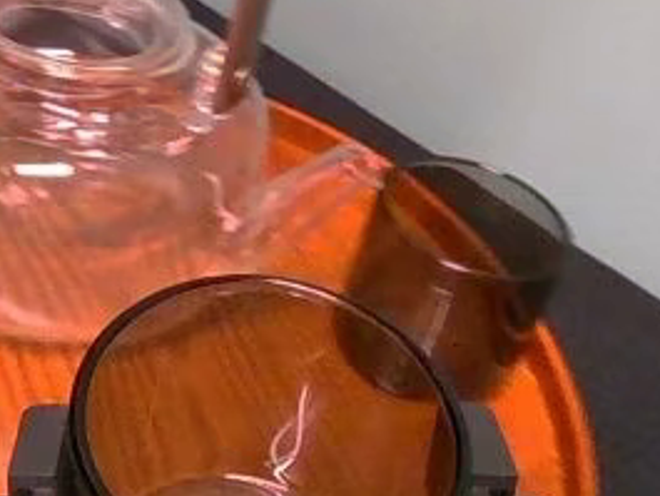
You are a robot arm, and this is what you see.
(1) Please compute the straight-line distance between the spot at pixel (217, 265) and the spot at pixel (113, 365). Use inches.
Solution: roughly 6 in
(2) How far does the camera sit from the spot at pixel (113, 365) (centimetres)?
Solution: roughly 18 cm
